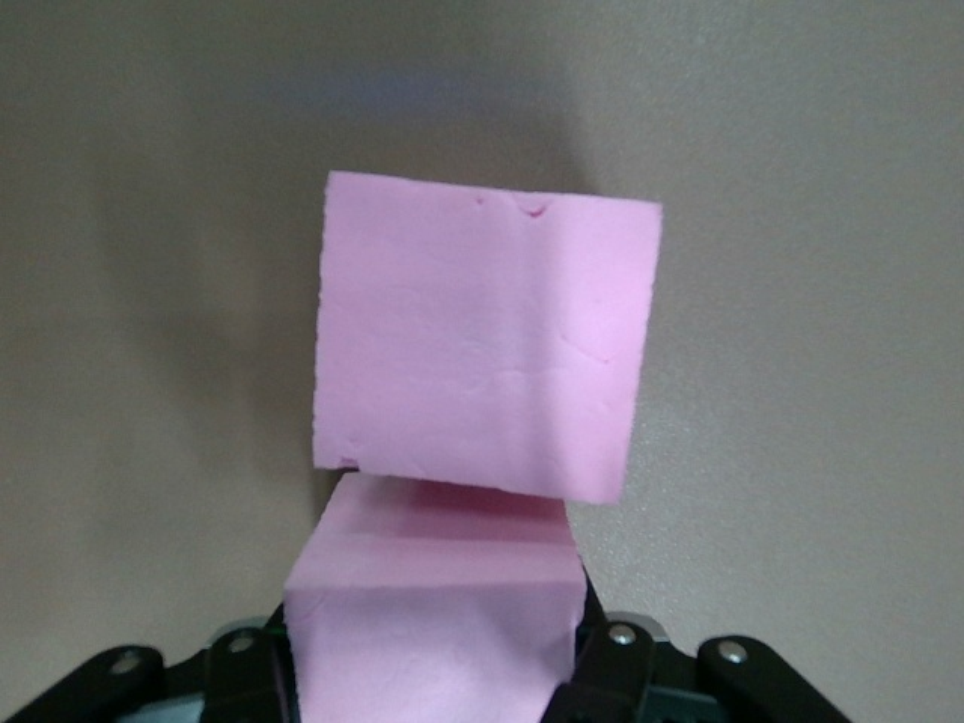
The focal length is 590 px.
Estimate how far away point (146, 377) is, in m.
0.179
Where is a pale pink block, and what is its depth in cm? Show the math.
Location: (484, 315)
Edge pixels: (319, 322), (642, 354)
Span in the image = √((642 - 319)² + (354 - 322)²) = 325 px
Real span ≈ 6.3 cm
Distance = focal length × real span / span in the image = 590 × 6.3 / 325 = 11.4 cm
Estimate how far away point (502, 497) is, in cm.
14.5
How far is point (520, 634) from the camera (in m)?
0.115
